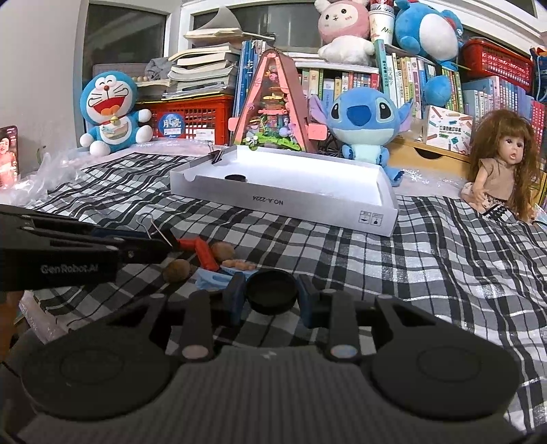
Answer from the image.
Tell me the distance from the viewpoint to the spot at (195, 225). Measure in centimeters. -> Around 26.7 cm.
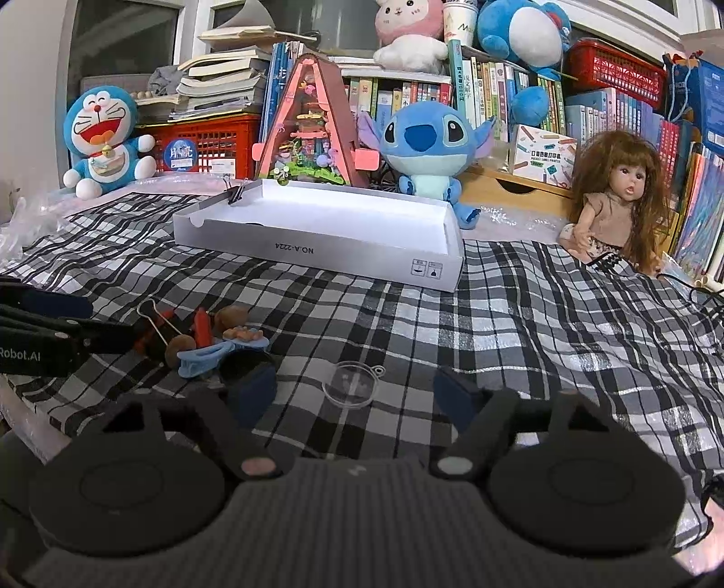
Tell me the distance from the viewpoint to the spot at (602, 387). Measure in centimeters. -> Around 18.8 cm.
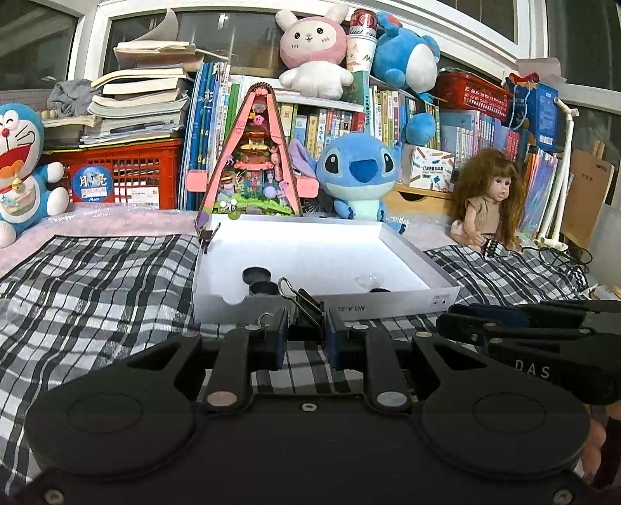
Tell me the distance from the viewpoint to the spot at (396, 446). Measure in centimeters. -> Around 4.4 cm.
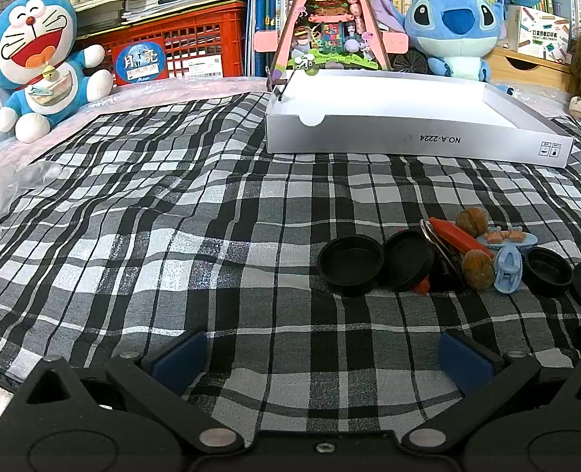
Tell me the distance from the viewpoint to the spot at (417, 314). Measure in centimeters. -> Around 15.7 cm.
